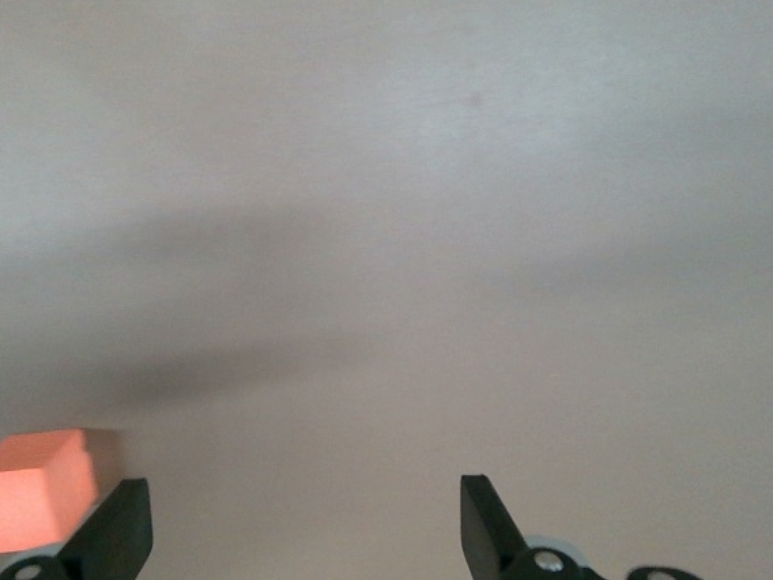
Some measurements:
the orange block at (27, 493) L/R of the jaws: left
Wrist camera up/down from the gripper axis toward the orange block at (27, 493): down
